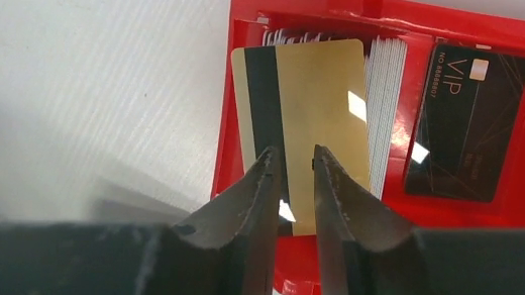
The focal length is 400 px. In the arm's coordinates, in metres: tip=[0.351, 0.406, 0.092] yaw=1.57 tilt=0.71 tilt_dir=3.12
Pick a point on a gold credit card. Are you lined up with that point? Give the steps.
Gold credit card: pixel (300, 92)
Going straight down, the gripper lands at: (296, 143)
Gap right in the picture ~ 0.001 m
Gap up in the picture ~ 0.021 m
Picture right, in the arm's axes = (cos(yaw), sin(yaw)) = (cos(1.57), sin(1.57)) = (0.001, 1.000)
Picture up, in the arm's axes = (-sin(yaw), cos(yaw)) = (-1.000, 0.001)
Move = gap right * picture right + gap up * picture up = 0.001 * (0.001, 1.000) + 0.021 * (-1.000, 0.001) = (-0.021, 0.001) m
Target = tip + move = (0.351, 0.406) + (-0.021, 0.001) = (0.330, 0.407) m
Distance to move = sqrt((-0.021)**2 + 0.001**2) = 0.021 m
Lined up (within 0.02 m)? 0.021 >= 0.02, so no
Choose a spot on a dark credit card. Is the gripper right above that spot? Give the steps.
Dark credit card: pixel (475, 87)
Going straight down, the gripper lands at: (296, 143)
Gap right in the picture ~ 0.099 m
Gap up in the picture ~ 0.016 m
Picture right, in the arm's axes = (cos(yaw), sin(yaw)) = (cos(1.57), sin(1.57)) = (0.001, 1.000)
Picture up, in the arm's axes = (-sin(yaw), cos(yaw)) = (-1.000, 0.001)
Move = gap right * picture right + gap up * picture up = 0.099 * (0.001, 1.000) + 0.016 * (-1.000, 0.001) = (-0.016, 0.099) m
Target = tip + move = (0.351, 0.406) + (-0.016, 0.099) = (0.335, 0.505) m
Distance to move = sqrt((-0.016)**2 + 0.099**2) = 0.100 m
Lined up (within 0.02 m)? 0.100 >= 0.02, so no
